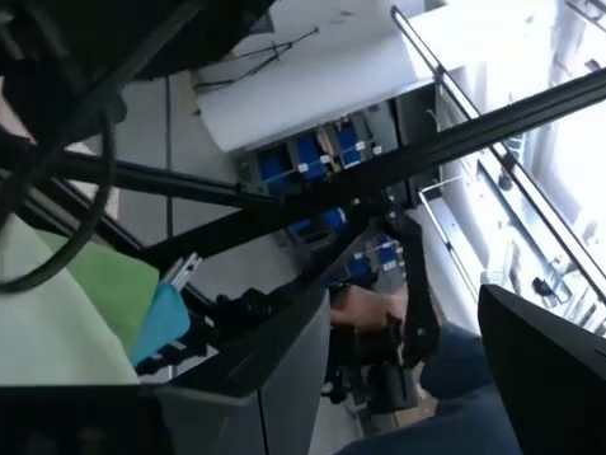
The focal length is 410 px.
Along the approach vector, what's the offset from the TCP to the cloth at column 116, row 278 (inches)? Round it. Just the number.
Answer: 12
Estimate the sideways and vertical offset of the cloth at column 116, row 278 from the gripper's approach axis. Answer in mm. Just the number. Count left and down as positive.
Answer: 275, 138
